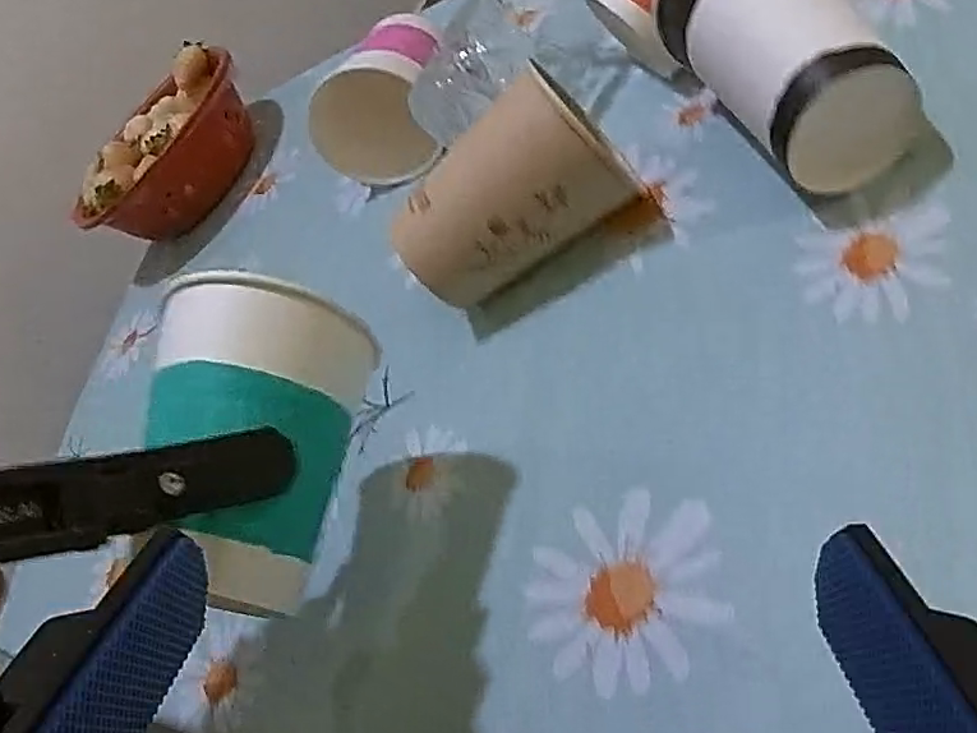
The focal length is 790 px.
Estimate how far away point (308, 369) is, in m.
0.22
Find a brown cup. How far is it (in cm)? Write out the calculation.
Location: (531, 176)
Edges: (453, 143), (551, 255)
Size in the image = √((551 - 453)² + (255 - 143)²) = 149 px
Physical size ≈ 5.7 cm
Depth = focal length · physical size / size in the image = 790 · 5.7 / 149 = 30.2 cm
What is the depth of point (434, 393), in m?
0.32
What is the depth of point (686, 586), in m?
0.21
